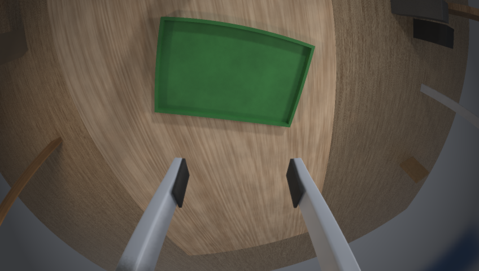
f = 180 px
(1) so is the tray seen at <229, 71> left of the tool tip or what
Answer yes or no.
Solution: Yes
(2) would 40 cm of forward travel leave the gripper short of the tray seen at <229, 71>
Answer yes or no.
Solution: No
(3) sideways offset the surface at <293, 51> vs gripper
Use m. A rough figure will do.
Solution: Should be 0.09 m to the right.
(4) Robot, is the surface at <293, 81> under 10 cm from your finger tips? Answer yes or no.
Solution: No
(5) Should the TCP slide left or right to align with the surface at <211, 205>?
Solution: Left!
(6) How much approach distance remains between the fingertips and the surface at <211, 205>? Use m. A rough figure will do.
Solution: Estimated 0.17 m.
